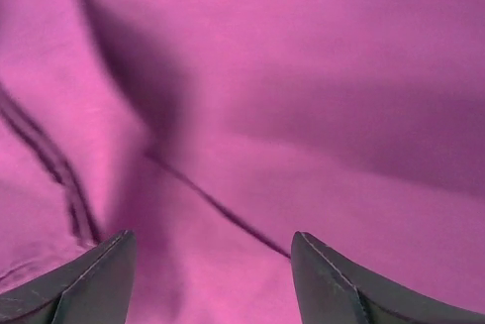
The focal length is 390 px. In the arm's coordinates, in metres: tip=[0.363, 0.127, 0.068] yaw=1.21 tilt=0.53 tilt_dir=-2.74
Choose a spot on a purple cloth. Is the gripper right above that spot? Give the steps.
Purple cloth: at (338, 94)
Spot straight below the gripper: (252, 167)
Gap right in the picture ≈ 0.037 m
Gap up in the picture ≈ 0.042 m
Picture right, in the arm's axes = (cos(yaw), sin(yaw)) = (cos(1.21), sin(1.21)) = (0.353, 0.936)
Picture up, in the arm's axes = (-sin(yaw), cos(yaw)) = (-0.936, 0.353)
Move = gap right × picture right + gap up × picture up = 0.037 × (0.353, 0.936) + 0.042 × (-0.936, 0.353) = (-0.026, 0.049) m
Target = tip + move = (0.363, 0.127) + (-0.026, 0.049) = (0.337, 0.176) m
Distance to move = √((-0.026)² + 0.049²) = 0.055 m
Lined up (within 0.02 m)? 0.055 ≥ 0.02, so no
